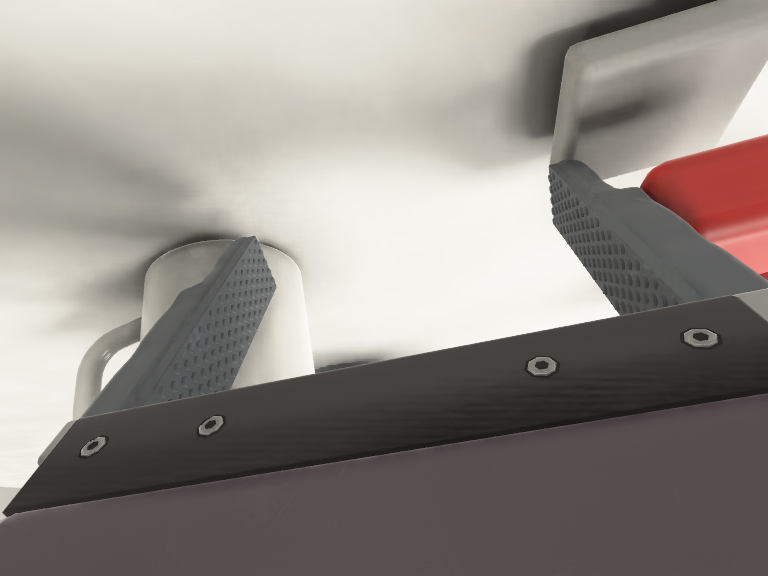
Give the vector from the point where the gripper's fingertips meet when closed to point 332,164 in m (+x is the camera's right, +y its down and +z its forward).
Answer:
(-0.027, -0.025, 0.001)

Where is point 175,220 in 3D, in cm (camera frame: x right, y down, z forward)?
(-8.6, -2.8, 19.9)

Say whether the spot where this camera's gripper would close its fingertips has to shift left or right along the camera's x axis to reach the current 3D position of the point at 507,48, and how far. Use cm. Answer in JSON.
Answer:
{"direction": "right", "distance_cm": 3.2}

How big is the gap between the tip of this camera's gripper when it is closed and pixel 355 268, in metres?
0.082

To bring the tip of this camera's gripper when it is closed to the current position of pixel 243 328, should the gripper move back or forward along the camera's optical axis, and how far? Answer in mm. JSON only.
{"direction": "back", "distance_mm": 25}

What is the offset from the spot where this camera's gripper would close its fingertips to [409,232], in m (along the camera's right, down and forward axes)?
(0.006, -0.005, 0.055)

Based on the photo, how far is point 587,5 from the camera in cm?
14.3

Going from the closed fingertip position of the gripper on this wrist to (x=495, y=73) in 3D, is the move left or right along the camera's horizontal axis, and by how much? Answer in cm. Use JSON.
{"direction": "right", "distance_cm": 3.0}

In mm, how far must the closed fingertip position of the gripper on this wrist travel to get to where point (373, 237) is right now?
55

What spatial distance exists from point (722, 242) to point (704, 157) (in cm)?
2.3

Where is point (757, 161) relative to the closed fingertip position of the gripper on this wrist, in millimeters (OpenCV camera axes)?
(88, -10, -61)

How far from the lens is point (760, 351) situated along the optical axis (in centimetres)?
6.0

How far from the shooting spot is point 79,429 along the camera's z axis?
83mm

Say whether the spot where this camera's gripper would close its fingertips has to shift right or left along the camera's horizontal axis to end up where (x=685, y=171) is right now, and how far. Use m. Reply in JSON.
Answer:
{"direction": "right", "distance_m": 0.072}

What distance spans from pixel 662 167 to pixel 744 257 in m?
0.035

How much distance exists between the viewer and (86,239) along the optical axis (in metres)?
0.200

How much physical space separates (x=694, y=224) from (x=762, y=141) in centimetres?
3.0

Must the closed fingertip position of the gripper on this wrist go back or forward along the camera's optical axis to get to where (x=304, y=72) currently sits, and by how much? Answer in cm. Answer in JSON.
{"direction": "back", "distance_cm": 3.7}

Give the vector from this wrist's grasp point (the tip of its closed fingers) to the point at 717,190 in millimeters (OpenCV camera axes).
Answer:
(77, -3, -62)

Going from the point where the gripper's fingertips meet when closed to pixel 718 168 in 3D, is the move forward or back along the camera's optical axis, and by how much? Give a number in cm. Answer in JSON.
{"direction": "back", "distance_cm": 5.9}
